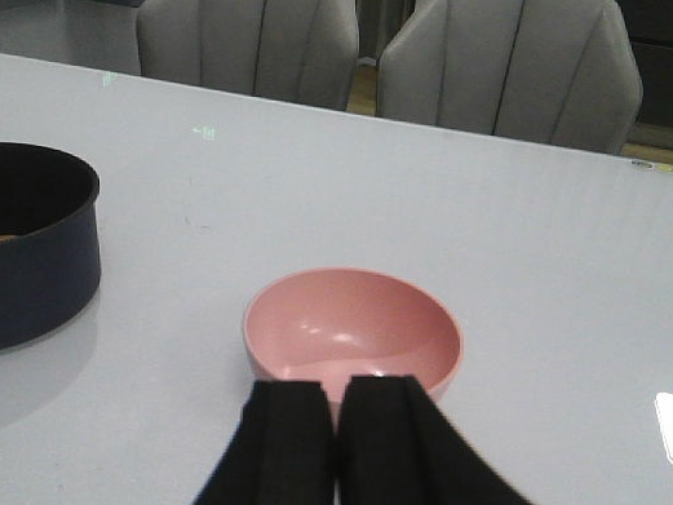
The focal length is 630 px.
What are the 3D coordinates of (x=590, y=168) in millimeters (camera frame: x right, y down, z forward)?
(317, -105, 807)

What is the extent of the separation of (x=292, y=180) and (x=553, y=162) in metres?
0.343

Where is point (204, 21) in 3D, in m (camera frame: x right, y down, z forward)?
(-0.277, -0.486, 1.337)

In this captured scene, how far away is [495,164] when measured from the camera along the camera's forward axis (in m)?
0.792

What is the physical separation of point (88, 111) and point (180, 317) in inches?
18.31

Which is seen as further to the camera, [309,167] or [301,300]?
[309,167]

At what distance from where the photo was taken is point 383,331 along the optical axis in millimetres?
441

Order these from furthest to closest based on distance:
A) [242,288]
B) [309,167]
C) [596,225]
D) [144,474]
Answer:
[309,167] > [596,225] > [242,288] > [144,474]

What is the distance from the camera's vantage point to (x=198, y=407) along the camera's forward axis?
15.58 inches

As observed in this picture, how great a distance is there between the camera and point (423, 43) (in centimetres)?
120.1

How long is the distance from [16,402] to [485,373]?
306 mm

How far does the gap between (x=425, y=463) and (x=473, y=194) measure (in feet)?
2.121

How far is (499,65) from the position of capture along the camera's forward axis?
1241 mm

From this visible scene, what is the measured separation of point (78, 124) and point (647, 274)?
65.6 centimetres

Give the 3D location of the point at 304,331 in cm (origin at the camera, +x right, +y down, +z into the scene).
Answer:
(-2.2, 5.4, 43.8)

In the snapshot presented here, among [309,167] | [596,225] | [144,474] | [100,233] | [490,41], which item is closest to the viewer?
[144,474]

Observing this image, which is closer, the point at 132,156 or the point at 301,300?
the point at 301,300

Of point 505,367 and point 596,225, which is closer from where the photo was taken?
point 505,367

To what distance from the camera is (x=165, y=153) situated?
73.1 centimetres

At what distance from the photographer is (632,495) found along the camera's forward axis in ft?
1.219

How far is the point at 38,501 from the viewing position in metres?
0.328

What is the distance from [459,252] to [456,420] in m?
0.219

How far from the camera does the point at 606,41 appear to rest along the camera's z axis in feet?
3.722
